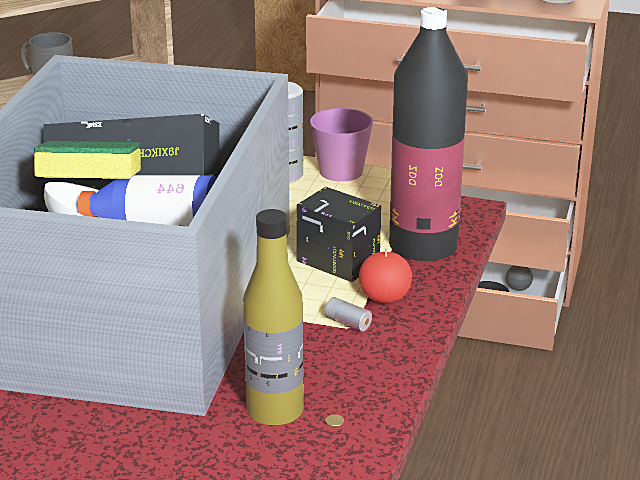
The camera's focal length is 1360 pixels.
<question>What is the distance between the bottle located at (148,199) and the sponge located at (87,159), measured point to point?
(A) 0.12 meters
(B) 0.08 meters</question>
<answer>B</answer>
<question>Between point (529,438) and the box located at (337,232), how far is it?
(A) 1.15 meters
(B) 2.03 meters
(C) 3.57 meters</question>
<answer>A</answer>
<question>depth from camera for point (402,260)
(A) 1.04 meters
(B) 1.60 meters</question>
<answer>B</answer>
